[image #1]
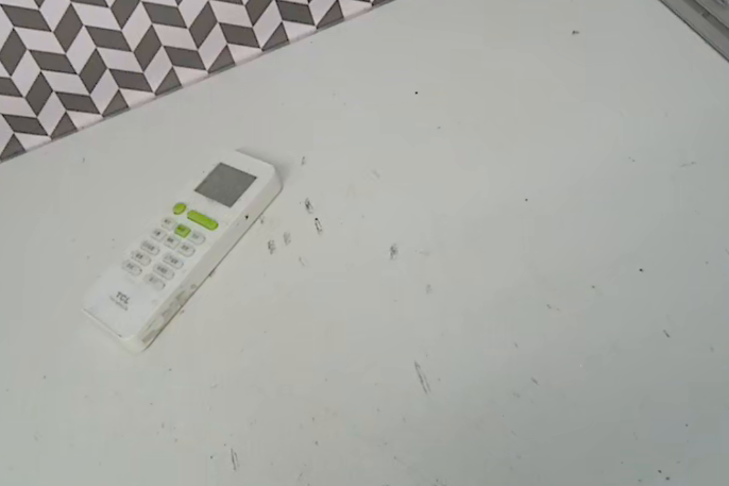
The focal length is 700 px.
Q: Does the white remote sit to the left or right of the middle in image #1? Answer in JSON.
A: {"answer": "left"}
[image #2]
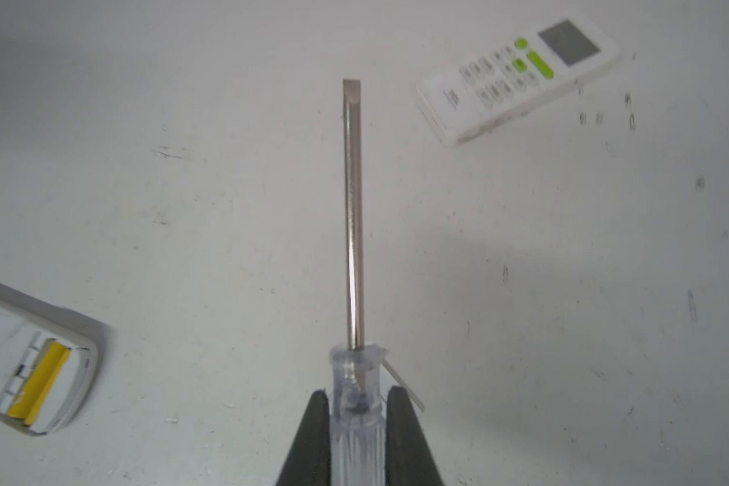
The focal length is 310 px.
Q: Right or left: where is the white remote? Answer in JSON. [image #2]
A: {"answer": "right"}
